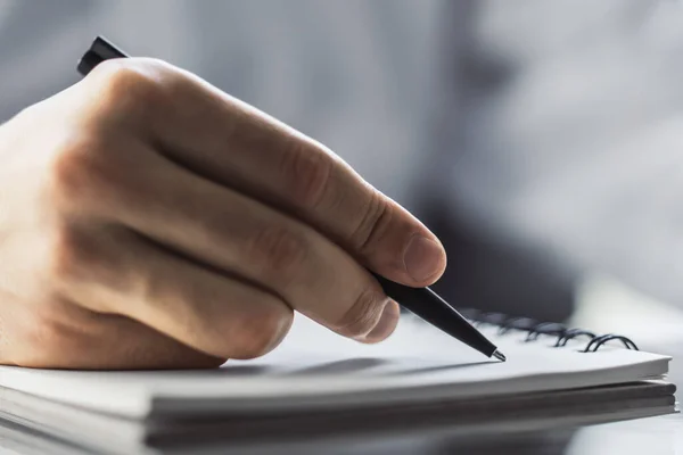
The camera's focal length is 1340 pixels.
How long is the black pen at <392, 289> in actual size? 13.0 centimeters.
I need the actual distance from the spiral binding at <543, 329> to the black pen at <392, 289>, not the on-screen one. 11.0 centimeters.
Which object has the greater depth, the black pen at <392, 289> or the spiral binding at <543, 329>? The spiral binding.
